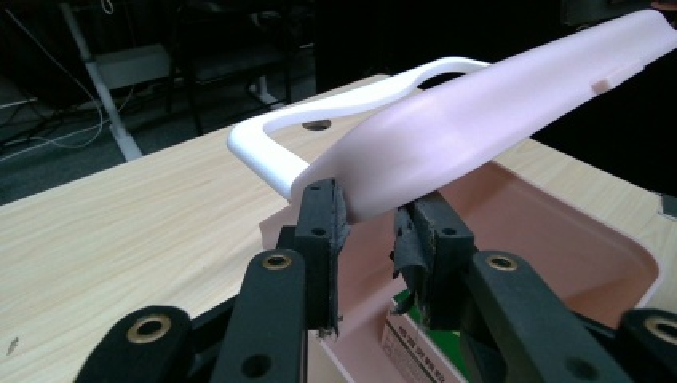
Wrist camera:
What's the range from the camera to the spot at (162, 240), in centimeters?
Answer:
38.9 cm
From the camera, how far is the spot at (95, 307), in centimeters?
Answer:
32.5 cm
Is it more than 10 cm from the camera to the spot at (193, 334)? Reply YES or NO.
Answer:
NO
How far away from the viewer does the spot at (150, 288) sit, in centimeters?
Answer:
34.2 cm
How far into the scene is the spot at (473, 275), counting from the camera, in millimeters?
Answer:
69 mm
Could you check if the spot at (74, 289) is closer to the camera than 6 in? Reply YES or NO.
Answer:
NO
